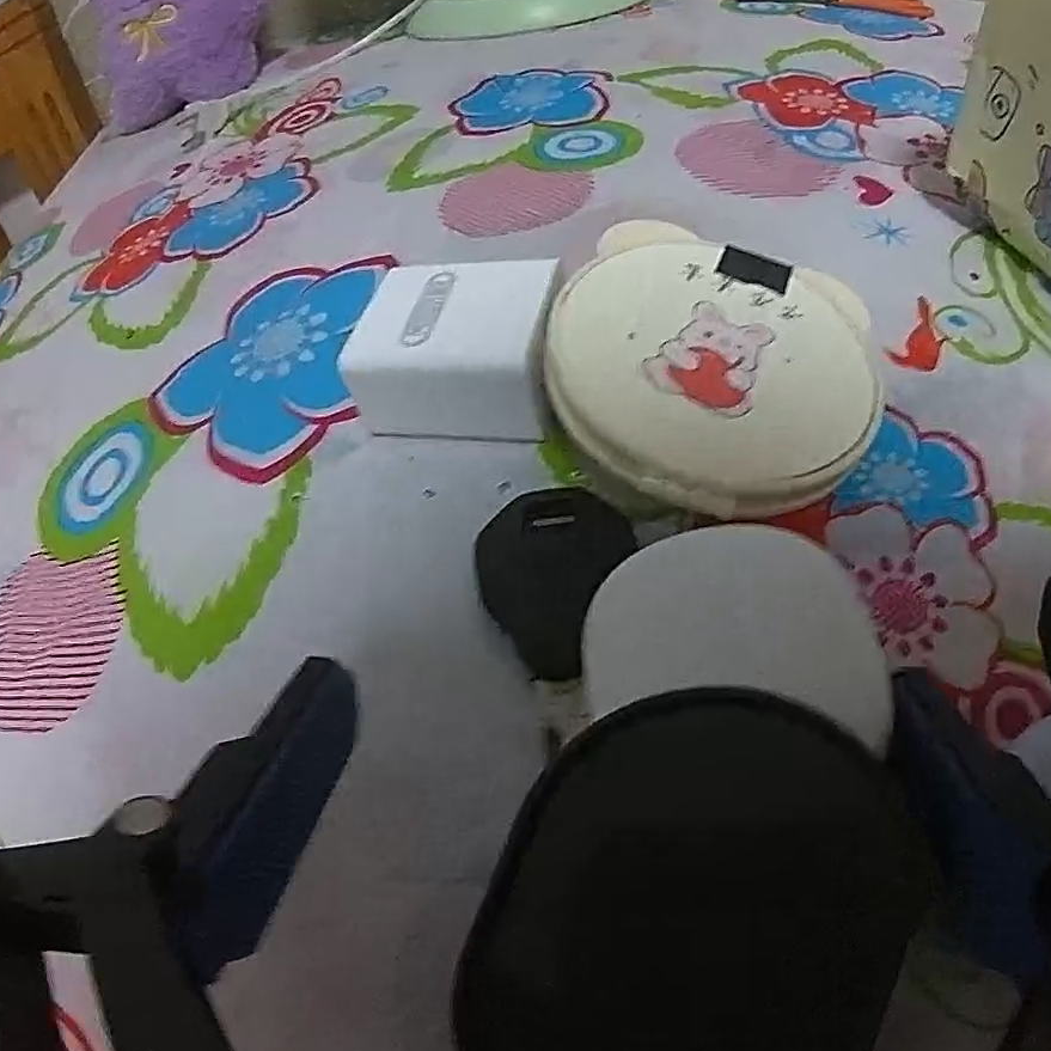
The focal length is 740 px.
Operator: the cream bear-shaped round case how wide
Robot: roughly 71 mm
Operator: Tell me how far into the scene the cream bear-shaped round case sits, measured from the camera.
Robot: roughly 147 mm
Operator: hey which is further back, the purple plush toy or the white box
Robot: the purple plush toy
